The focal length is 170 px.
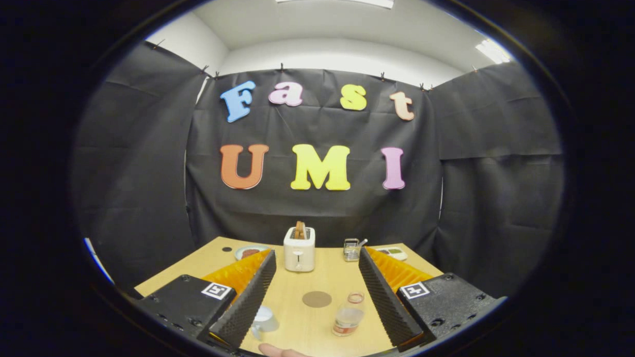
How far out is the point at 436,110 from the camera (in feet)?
3.402

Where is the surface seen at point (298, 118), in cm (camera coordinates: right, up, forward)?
(-12.1, 44.5, 102.4)

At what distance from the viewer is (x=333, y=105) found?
1.050 metres

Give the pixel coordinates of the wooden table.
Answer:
(291, 313)

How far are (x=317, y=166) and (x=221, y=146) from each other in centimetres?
65.8

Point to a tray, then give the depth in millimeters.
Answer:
[393,252], 731 millimeters

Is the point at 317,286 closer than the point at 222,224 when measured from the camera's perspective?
Yes

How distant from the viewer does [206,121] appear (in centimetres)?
96.4

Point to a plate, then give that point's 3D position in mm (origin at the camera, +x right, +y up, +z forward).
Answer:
(239, 254), at (-358, -397, 645)

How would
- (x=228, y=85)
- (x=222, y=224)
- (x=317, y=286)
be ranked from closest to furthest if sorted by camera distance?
1. (x=317, y=286)
2. (x=222, y=224)
3. (x=228, y=85)

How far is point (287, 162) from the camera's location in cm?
98.7

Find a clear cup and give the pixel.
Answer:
(264, 321)

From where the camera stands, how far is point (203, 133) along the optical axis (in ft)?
3.119

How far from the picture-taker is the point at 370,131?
1044mm

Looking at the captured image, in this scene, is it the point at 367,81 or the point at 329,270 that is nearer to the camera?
the point at 329,270

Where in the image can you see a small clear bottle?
[349, 315]

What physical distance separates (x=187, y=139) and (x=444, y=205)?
1926 mm

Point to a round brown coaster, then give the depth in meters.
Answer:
[317, 299], 0.390 meters

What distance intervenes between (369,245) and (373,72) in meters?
1.536

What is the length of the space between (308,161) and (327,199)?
28.0 centimetres

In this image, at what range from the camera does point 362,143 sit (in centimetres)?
103.1

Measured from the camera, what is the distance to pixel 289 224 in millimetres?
935

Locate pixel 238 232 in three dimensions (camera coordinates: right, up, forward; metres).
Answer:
(-0.489, -0.380, 0.912)
